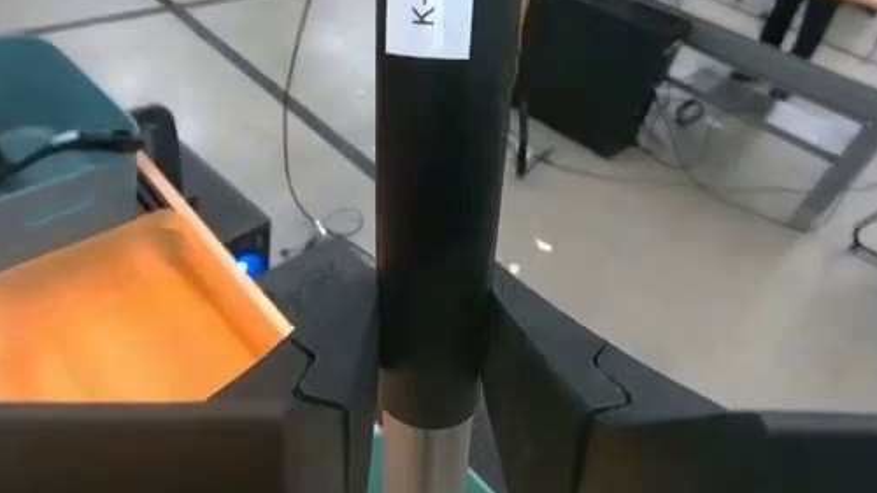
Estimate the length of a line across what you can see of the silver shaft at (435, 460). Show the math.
Real size ≈ 1.5 cm
Edge pixels: (385, 460), (467, 460)
Size in pixels = 467 − 385 = 82 px
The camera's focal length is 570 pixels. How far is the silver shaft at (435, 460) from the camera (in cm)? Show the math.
Depth = focal length × real size / size in pixels = 570 × 1.5 / 82 = 10.4 cm
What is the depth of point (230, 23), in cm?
288.2
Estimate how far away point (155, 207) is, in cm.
60.2
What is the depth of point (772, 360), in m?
1.671
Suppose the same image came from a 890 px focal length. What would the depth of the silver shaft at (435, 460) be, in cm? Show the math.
Depth = focal length × real size / size in pixels = 890 × 1.5 / 82 = 16.3 cm
